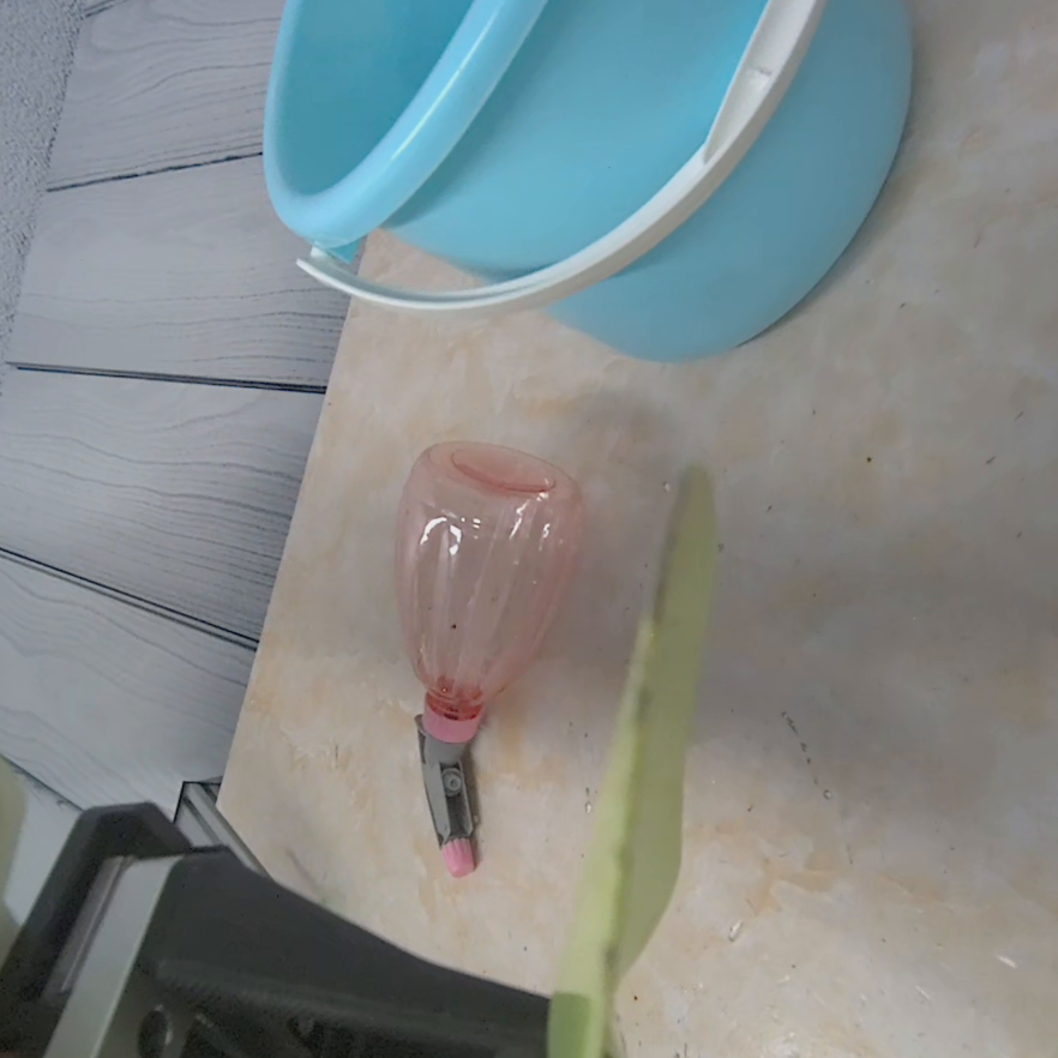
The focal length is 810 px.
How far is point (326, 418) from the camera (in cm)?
64.8
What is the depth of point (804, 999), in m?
0.272
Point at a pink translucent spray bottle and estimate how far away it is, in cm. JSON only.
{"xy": [490, 505], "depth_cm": 34.5}
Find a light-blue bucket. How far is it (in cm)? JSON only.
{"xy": [594, 70], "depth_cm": 21.6}
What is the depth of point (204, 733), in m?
0.708
